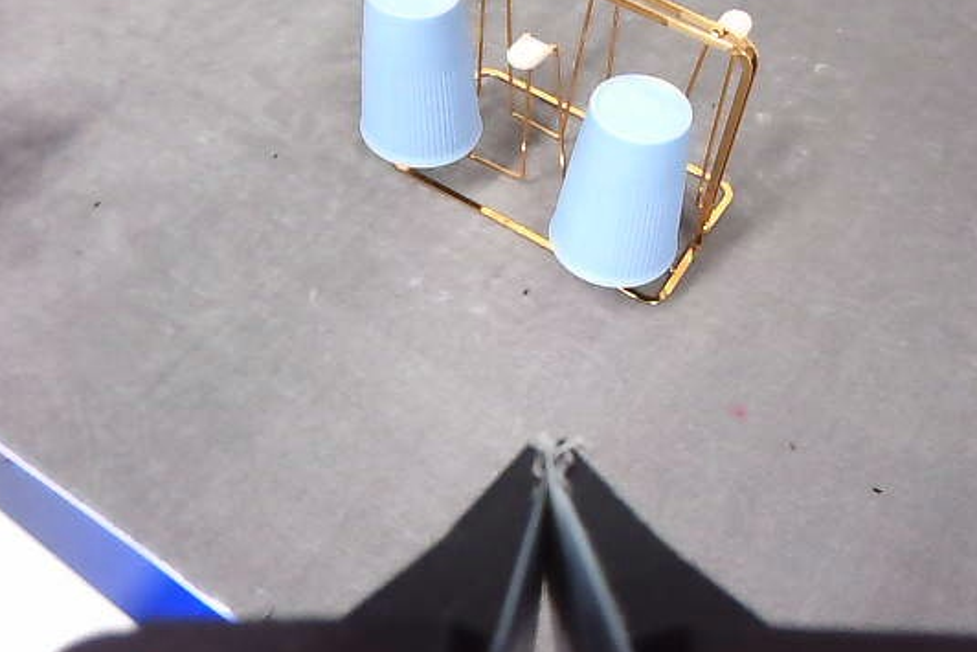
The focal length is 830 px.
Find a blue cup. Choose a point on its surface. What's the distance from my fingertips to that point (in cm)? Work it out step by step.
Where the fingertips would meet: at (555, 464), depth ≈ 13.4 cm
Blue cup: at (421, 114), depth ≈ 48.7 cm
Ahead = object depth - fingertip depth = 48.7 - 13.4 = 35.3 cm
Right of the fingertips ≈ -7.9 cm
Down from the fingertips ≈ -13.7 cm
Distance = √(ahead² + right² + down²) = √(35.3² + (-7.9)² + (-13.7)²) = 38.7 cm
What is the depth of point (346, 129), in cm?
61.8
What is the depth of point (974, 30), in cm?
72.7
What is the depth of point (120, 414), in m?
0.482
